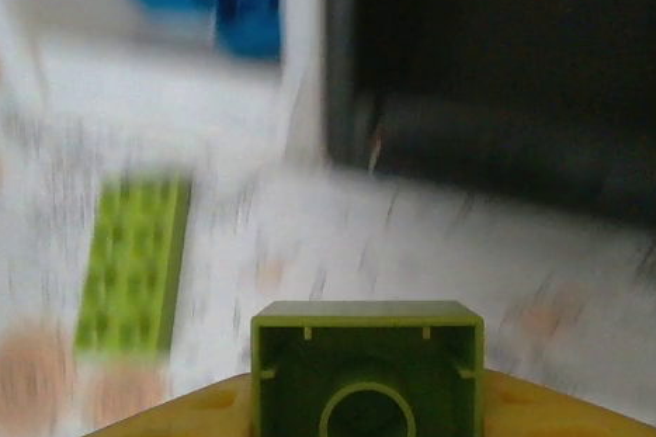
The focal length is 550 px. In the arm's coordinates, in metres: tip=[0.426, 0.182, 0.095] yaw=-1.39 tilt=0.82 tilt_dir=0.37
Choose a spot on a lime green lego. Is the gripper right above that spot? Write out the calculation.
Lime green lego: pixel (368, 411)
Going straight down, the gripper lands at: (365, 401)
Error right in the image ≈ 0.002 m
Error up in the image ≈ 0.000 m
Image right, in the arm's axes = (cos(yaw), sin(yaw)) = (cos(-1.39), sin(-1.39)) = (0.180, -0.984)
Image up, in the arm's axes = (-sin(yaw), cos(yaw)) = (0.984, 0.180)
Move = error right × image right + error up × image up = 0.002 × (0.180, -0.984) + 0.000 × (0.984, 0.180) = (0.000, -0.002) m
Target = tip + move = (0.426, 0.182) + (0.000, -0.002) = (0.426, 0.180) m
Length of the move = √(0.000² + (-0.002)²) = 0.002 m
Lined up (within 0.02 m)? 0.002 < 0.02, so yes
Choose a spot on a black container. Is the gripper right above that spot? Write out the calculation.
Black container: pixel (563, 40)
Going straight down, the gripper lands at: (365, 401)
Error right in the image ≈ 0.059 m
Error up in the image ≈ 0.118 m
Image right, in the arm's axes = (cos(yaw), sin(yaw)) = (cos(-1.39), sin(-1.39)) = (0.180, -0.984)
Image up, in the arm's axes = (-sin(yaw), cos(yaw)) = (0.984, 0.180)
Move = error right × image right + error up × image up = 0.059 × (0.180, -0.984) + 0.118 × (0.984, 0.180) = (0.127, -0.037) m
Target = tip + move = (0.426, 0.182) + (0.127, -0.037) = (0.553, 0.145) m
Length of the move = √(0.127² + (-0.037)²) = 0.132 m
Lined up (within 0.02 m)? 0.132 ≥ 0.02, so no
